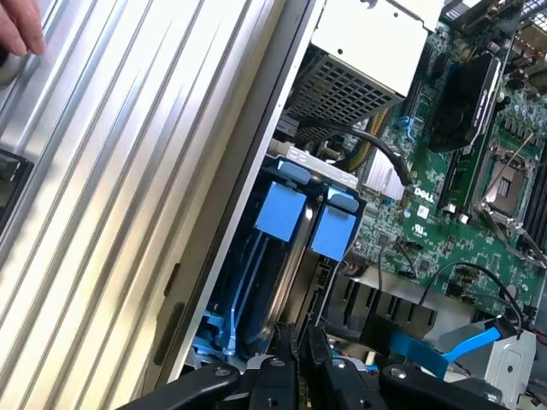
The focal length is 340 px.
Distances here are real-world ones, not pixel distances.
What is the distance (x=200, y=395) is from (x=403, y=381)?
0.057 meters

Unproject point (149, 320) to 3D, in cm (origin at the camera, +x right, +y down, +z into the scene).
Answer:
(-11.4, 10.3, 30.9)

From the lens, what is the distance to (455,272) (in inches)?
14.84

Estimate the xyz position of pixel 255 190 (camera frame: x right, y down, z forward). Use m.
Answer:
(-0.009, -0.010, 0.178)

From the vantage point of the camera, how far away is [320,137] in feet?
0.977

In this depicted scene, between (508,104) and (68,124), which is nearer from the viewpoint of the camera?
(68,124)

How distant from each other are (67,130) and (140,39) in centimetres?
10.8

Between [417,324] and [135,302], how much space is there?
24.6 cm

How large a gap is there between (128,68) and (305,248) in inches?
9.72

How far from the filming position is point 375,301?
0.865 ft

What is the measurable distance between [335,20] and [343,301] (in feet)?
0.615

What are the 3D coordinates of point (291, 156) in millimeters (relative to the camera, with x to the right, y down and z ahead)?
(10, -28, 178)

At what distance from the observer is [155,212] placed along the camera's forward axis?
1.024 ft

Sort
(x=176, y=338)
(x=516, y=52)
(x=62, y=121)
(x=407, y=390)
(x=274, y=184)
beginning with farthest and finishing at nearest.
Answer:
(x=516, y=52) > (x=62, y=121) > (x=274, y=184) > (x=176, y=338) > (x=407, y=390)

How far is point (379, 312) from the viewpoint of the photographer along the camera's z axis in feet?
0.862

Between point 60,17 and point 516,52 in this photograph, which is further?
point 516,52

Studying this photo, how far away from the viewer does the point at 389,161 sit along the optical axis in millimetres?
341

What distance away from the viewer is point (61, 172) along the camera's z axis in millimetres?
290

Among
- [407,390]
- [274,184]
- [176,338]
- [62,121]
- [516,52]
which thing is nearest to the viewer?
[407,390]

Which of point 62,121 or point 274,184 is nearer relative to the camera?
point 274,184

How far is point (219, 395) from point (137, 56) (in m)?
0.311

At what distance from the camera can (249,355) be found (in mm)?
187

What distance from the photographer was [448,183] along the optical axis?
0.370 m
